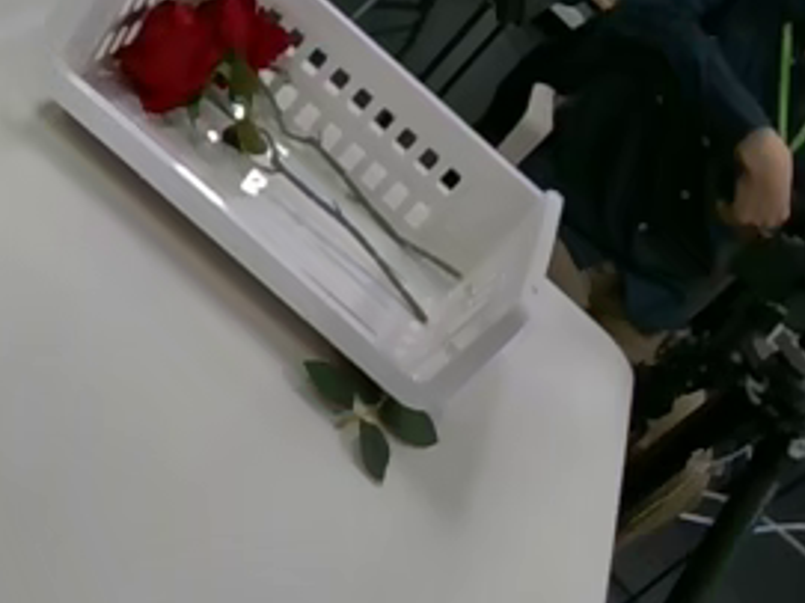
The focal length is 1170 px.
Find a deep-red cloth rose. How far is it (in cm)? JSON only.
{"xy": [164, 60], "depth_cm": 83.7}
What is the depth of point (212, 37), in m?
0.85
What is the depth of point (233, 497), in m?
0.64
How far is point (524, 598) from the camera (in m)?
0.76
